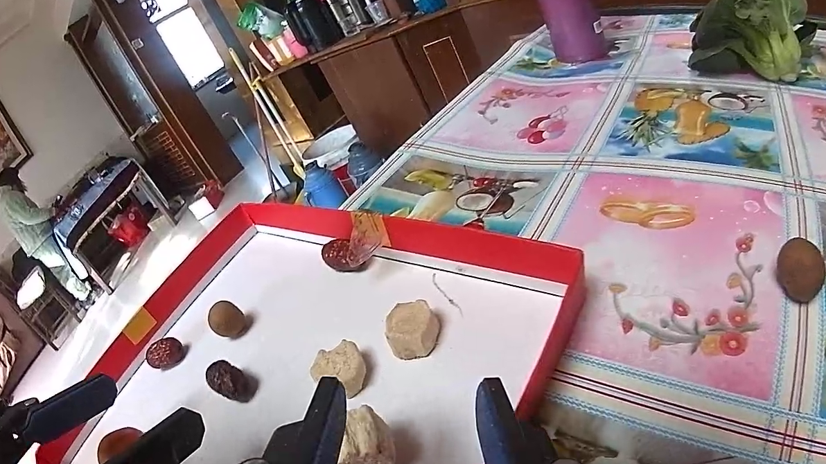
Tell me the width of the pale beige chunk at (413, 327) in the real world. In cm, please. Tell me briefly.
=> About 2.4 cm across.
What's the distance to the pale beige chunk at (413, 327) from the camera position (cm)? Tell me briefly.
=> Looks like 18.3 cm.
